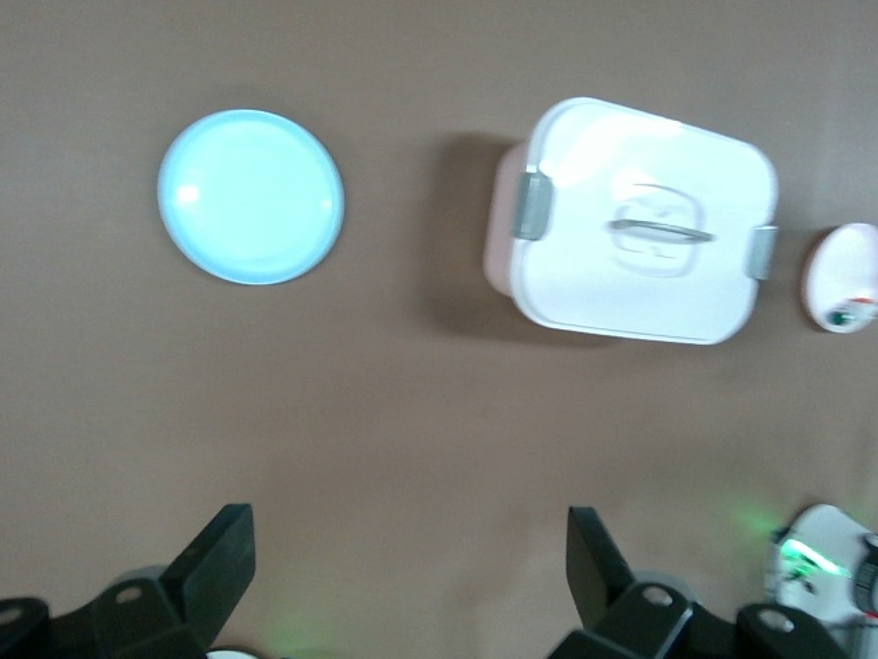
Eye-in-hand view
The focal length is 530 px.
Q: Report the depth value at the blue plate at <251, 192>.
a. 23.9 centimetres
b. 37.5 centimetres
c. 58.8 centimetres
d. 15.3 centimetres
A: c
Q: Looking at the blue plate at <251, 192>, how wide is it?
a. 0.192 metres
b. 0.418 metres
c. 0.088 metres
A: a
